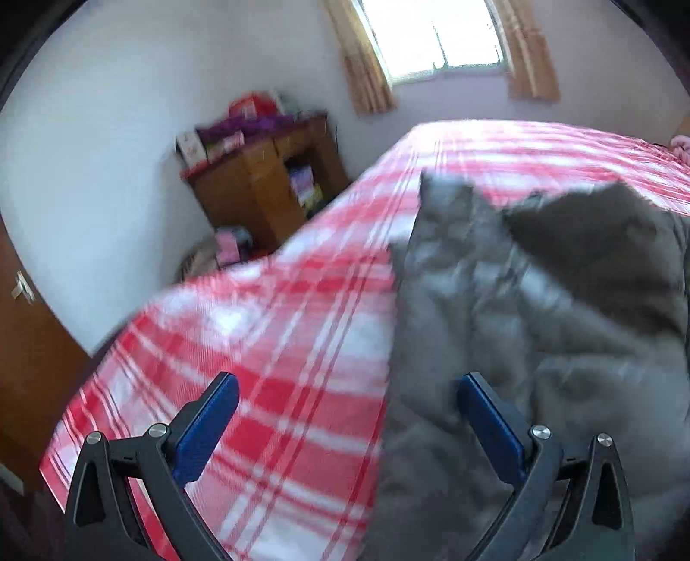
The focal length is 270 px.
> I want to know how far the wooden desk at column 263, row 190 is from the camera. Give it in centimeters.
142
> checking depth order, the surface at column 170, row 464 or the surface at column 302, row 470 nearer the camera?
surface at column 170, row 464
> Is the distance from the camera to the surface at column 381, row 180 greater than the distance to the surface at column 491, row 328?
yes
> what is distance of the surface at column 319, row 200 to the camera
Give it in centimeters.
206
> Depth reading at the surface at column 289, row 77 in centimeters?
174
